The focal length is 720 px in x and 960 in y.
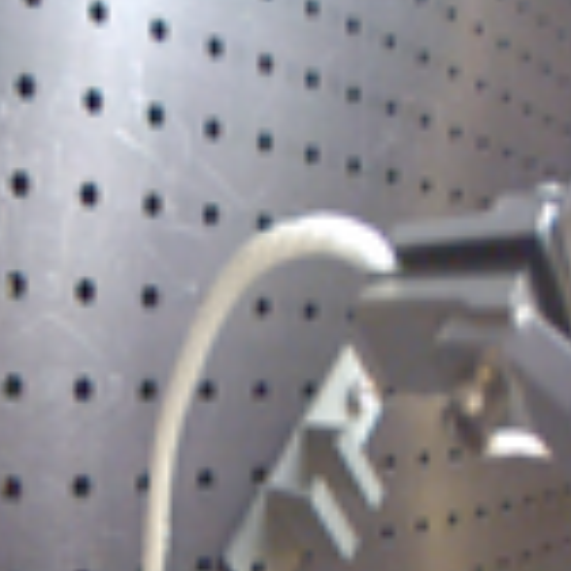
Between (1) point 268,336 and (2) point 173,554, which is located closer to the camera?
(2) point 173,554

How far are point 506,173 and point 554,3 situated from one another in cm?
11.9

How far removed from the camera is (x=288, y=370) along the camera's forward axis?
0.28 meters

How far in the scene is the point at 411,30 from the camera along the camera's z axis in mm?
339

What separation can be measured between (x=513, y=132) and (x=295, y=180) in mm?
169

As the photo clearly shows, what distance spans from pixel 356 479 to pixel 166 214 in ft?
0.34

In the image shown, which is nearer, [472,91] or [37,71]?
[37,71]

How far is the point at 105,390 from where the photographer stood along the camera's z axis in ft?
0.76

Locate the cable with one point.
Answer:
[166, 431]

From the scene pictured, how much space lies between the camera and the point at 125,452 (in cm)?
23.5

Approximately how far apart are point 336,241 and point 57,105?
0.419 ft

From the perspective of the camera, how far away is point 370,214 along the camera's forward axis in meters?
0.31

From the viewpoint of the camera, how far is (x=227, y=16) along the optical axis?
0.883 feet

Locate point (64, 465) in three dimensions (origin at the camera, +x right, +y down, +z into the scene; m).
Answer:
(-0.071, 0.044, 0.221)

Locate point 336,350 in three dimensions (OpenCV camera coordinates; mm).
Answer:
(21, 20, 298)

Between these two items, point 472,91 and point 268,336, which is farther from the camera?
point 472,91

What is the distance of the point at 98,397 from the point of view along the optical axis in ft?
0.75

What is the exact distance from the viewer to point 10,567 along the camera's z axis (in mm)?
207
